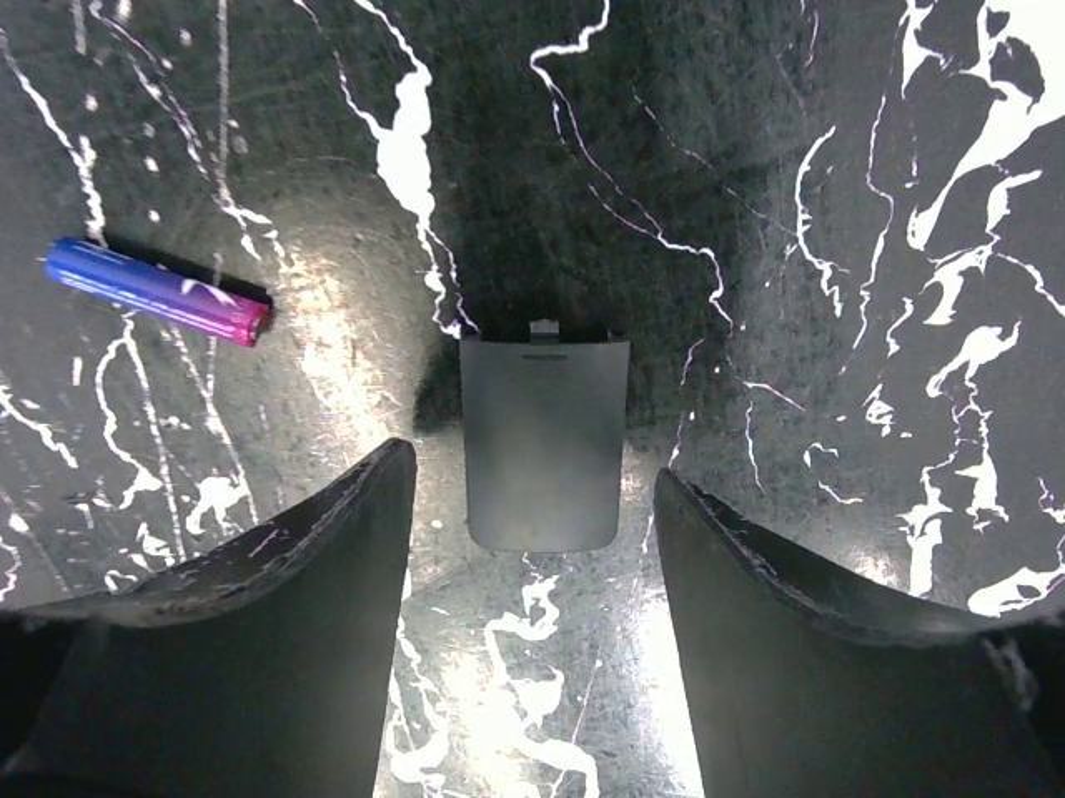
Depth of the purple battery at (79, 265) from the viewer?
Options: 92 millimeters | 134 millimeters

134 millimeters

